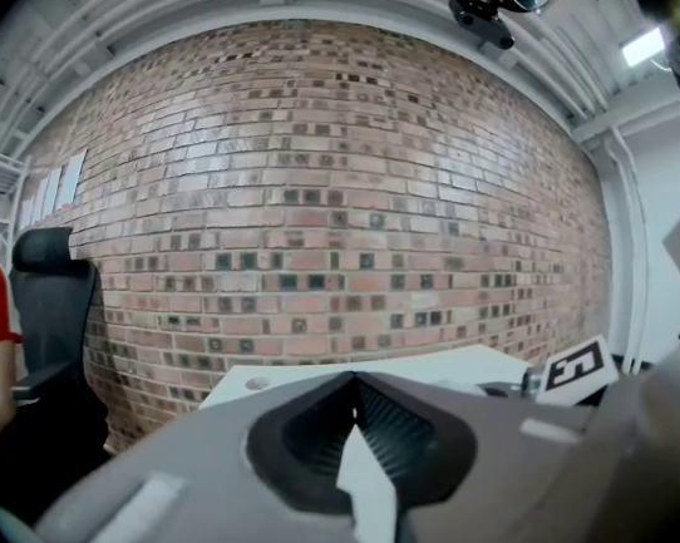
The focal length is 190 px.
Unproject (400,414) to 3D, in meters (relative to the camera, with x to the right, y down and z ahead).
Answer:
(0.023, 0.054, 0.058)

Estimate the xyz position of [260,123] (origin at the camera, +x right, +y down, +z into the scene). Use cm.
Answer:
(-24.2, -45.1, 46.9)

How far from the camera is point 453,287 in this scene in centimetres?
53.5

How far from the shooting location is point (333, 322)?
485mm

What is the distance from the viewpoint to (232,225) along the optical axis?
1.502 feet

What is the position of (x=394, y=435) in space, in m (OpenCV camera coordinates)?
(0.022, 0.067, 0.060)

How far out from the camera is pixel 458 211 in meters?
0.55

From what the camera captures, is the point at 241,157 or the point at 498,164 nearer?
the point at 241,157

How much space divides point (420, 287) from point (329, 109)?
62.2cm

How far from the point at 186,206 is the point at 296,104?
0.46 m

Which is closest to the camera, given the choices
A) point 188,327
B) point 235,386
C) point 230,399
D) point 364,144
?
point 230,399

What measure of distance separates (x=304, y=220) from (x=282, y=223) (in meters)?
0.06

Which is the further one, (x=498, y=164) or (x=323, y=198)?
(x=498, y=164)

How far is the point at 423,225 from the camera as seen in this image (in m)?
0.53

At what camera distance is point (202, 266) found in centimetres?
44.4

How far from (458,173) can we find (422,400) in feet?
2.40

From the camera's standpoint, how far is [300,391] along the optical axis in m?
0.07

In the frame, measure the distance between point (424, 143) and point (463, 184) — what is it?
19.3 centimetres

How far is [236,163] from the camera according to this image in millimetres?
460

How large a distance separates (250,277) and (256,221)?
14.9 cm

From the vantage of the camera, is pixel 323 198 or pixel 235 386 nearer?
pixel 235 386

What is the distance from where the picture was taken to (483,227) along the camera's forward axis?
557 millimetres

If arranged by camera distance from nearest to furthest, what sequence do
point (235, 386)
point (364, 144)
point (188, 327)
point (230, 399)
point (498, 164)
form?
point (230, 399), point (235, 386), point (188, 327), point (364, 144), point (498, 164)
